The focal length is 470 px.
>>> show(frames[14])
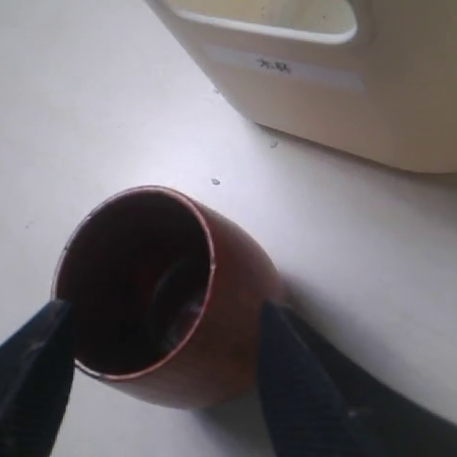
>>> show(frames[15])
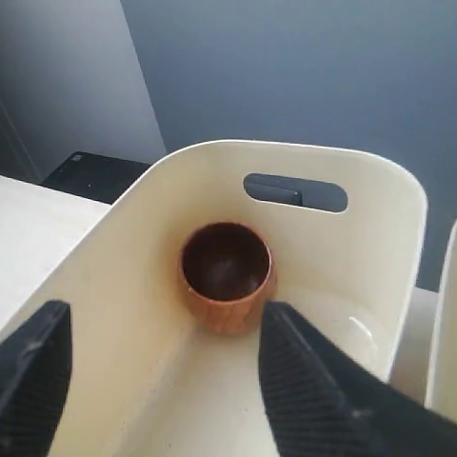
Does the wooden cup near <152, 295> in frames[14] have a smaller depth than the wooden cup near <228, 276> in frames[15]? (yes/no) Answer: yes
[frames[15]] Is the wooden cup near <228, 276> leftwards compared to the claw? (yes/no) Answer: no
